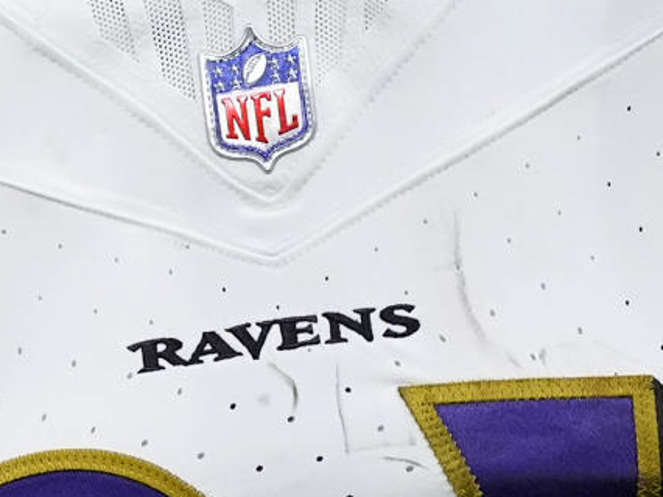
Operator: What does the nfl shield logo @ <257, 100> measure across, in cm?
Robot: 3.1 cm or so.
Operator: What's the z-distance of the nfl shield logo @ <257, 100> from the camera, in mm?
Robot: The depth is 836 mm.
